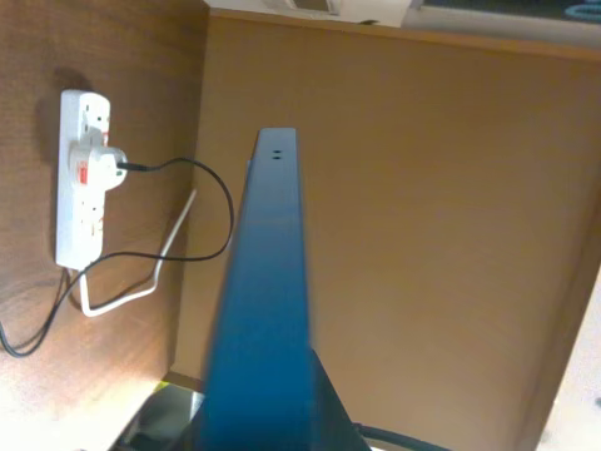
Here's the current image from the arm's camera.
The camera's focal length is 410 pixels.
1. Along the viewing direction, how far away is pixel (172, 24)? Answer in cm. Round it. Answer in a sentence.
The distance between the lens and pixel (172, 24) is 64 centimetres.
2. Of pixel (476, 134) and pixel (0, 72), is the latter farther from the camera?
no
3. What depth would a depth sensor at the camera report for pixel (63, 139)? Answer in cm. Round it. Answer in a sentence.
Seen from the camera, pixel (63, 139) lies at a depth of 44 centimetres.
